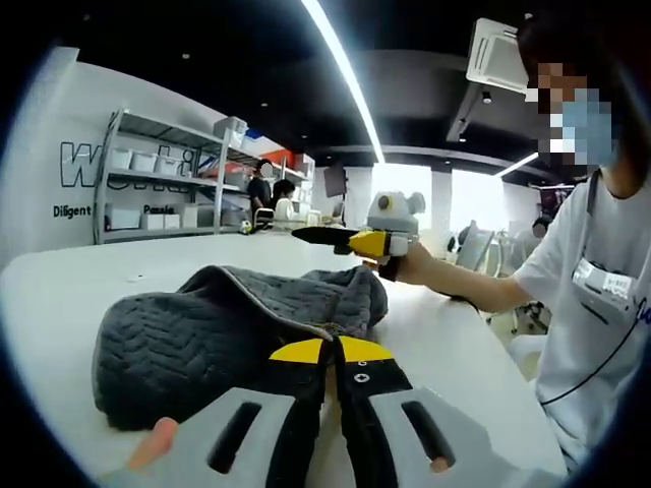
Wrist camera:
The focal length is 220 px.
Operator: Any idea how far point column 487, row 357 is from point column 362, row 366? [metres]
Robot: 0.207m
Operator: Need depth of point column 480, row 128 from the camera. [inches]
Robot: 124.3in
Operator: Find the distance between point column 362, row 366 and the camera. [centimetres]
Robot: 8.2cm
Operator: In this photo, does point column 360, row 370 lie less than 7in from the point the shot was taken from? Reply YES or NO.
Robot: YES
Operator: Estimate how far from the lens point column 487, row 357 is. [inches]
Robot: 6.8in
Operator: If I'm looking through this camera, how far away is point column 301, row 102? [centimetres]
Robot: 317.4cm
